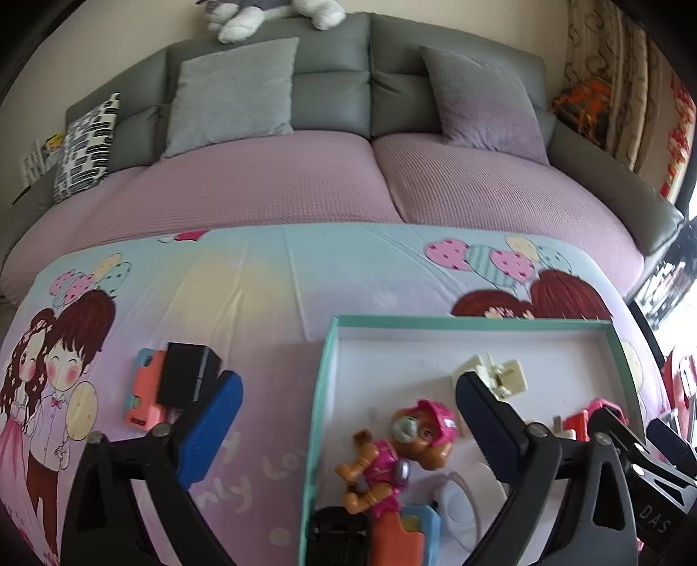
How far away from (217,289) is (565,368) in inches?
13.37

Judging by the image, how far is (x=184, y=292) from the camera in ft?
0.78

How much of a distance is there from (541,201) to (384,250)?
39.8 cm

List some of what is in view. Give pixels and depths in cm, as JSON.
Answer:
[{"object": "pink toy pup", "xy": [401, 453], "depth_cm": 12.8}, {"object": "shallow teal-rimmed tray", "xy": [324, 392], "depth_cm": 16.4}, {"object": "black box", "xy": [187, 374], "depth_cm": 16.0}, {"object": "grey sofa", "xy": [330, 87], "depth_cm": 63.3}, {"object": "white clip", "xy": [497, 372], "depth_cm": 14.1}, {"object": "coral phone-shaped toy", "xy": [144, 392], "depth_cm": 15.4}]

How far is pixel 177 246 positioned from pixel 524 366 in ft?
1.32

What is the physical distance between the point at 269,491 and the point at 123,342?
0.652 feet

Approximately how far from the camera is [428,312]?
0.22 metres

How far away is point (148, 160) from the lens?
27.27 inches

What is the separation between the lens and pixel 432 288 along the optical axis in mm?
243

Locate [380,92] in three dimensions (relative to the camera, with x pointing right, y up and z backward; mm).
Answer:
(106, 661, -658)

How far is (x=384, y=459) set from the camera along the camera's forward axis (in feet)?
0.41

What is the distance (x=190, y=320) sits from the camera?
0.22 m

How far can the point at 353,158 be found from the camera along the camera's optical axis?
503 mm

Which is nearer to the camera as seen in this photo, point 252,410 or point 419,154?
point 252,410

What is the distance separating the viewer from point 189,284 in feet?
0.80

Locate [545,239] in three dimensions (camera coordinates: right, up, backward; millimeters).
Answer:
(299, 91, -316)

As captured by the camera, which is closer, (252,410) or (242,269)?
(252,410)

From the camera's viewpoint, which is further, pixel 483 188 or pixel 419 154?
pixel 419 154
